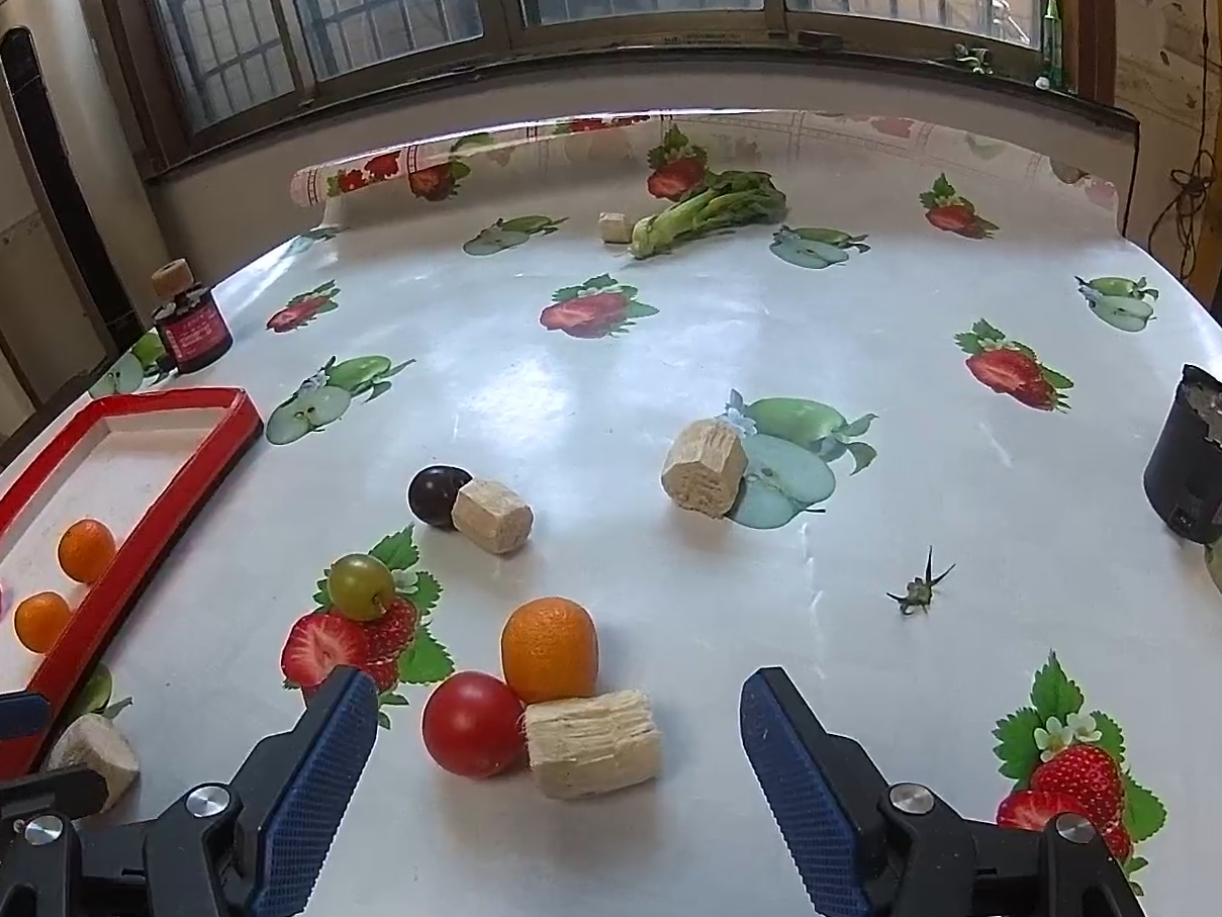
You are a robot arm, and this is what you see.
Claim one: the pale block near (592, 743) is bigger than the dark jar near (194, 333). Claim two: the dark jar is bigger than the pale block near (592, 743). Which claim is true, claim two or claim one?
A. claim two
B. claim one
Answer: A. claim two
In the OpenGL convention, where the camera looks down the negative z axis, which object has a z value nearer to zero, the orange near (548, 638) or the dark jar?
A. the orange
B. the dark jar
Answer: A. the orange
A robot reported the dark jar as the more distant object compared with the orange near (548, 638). Was that report accurate?
A. yes
B. no
Answer: A. yes
Which side of the photo is the dark jar not on, right or left?
A. right
B. left
Answer: A. right
Moving the dark jar the least distance sideways to touch a side border, which border, left or right, would it touch?
A. right
B. left
Answer: B. left
At the same distance, could all of the pale block near (592, 743) be captured in a frame sized to just contain the dark jar?
A. no
B. yes
Answer: B. yes
